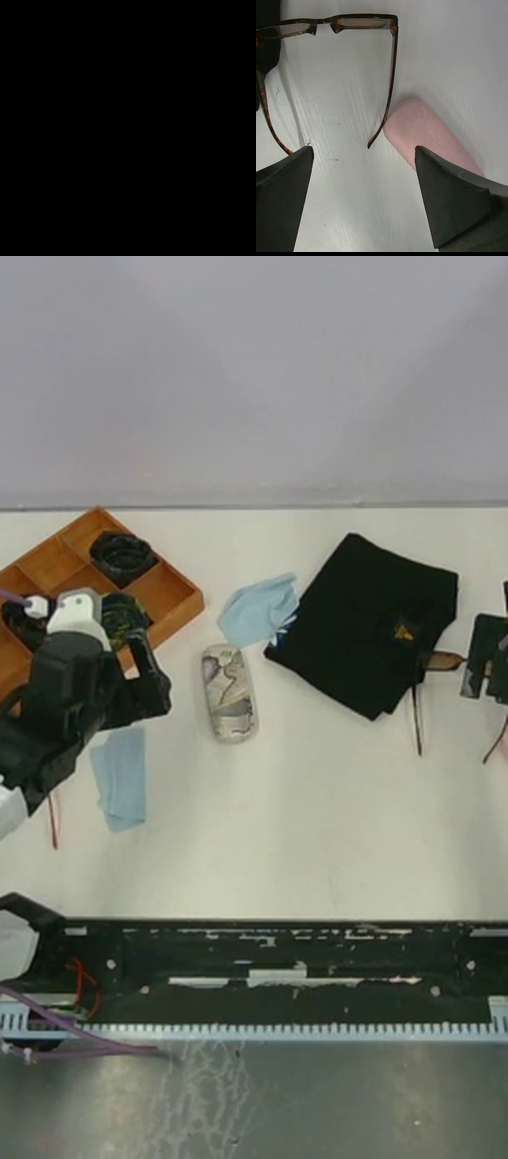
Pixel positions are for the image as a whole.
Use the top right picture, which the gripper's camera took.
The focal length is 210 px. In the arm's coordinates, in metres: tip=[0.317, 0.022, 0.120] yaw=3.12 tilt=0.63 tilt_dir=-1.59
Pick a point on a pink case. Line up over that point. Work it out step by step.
Pink case: at (429, 138)
Spot straight below the gripper: (364, 117)
Error right in the picture ~ 0.071 m
Error up in the picture ~ -0.016 m
Picture right, in the arm's axes = (cos(yaw), sin(yaw)) = (cos(3.12), sin(3.12)) = (-1.000, 0.022)
Picture up, in the arm's axes = (-sin(yaw), cos(yaw)) = (-0.022, -1.000)
Move = error right * picture right + error up * picture up = 0.071 * (-1.000, 0.022) + (-0.016) * (-0.022, -1.000) = (-0.071, 0.018) m
Target = tip + move = (0.317, 0.022) + (-0.071, 0.018) = (0.246, 0.040) m
Length of the move = sqrt((-0.071)**2 + 0.018**2) = 0.073 m
Lined up to begin with (within 0.02 m)? 0.073 >= 0.02, so no
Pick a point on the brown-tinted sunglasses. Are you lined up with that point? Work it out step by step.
Brown-tinted sunglasses: at (327, 21)
Spot straight below the gripper: (364, 117)
Error right in the picture ~ -0.035 m
Error up in the picture ~ 0.101 m
Picture right, in the arm's axes = (cos(yaw), sin(yaw)) = (cos(3.12), sin(3.12)) = (-1.000, 0.022)
Picture up, in the arm's axes = (-sin(yaw), cos(yaw)) = (-0.022, -1.000)
Move = error right * picture right + error up * picture up = -0.035 * (-1.000, 0.022) + 0.101 * (-0.022, -1.000) = (0.033, -0.102) m
Target = tip + move = (0.317, 0.022) + (0.033, -0.102) = (0.350, -0.080) m
Length of the move = sqrt(0.033**2 + (-0.102)**2) = 0.107 m
Lined up (within 0.02 m)? 0.107 >= 0.02, so no
